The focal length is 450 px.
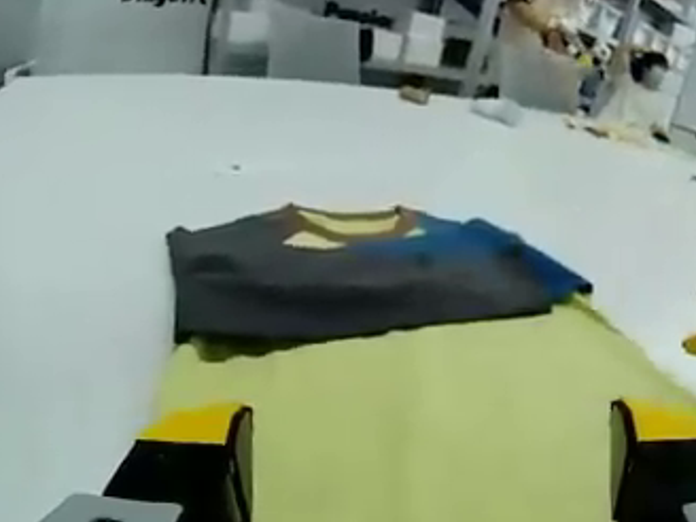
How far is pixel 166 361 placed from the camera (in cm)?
25.6

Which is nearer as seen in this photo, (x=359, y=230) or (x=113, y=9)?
(x=359, y=230)

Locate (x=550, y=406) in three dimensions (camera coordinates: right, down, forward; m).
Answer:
(0.127, 0.098, 0.262)

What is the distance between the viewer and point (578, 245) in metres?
0.48

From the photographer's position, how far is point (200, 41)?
2.31 metres

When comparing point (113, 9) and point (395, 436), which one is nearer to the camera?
point (395, 436)

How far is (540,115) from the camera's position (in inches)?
52.19

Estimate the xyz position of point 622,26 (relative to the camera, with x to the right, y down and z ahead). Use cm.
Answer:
(212.6, -185.1, 272.2)

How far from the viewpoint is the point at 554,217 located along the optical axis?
0.55m

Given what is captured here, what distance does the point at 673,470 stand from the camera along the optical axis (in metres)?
0.07

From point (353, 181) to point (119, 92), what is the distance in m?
0.55

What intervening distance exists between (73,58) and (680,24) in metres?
5.48

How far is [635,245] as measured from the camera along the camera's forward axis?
508 mm

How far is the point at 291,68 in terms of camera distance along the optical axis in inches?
71.85

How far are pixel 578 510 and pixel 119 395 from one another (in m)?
0.26

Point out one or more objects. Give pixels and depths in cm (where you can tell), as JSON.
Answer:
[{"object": "white table", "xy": [5, 209]}, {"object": "yellow-green template", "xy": [438, 486], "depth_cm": 20.8}, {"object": "folded garment", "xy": [355, 279], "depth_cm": 34.4}]

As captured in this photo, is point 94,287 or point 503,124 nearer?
point 94,287

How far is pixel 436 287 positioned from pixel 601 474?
0.19 meters
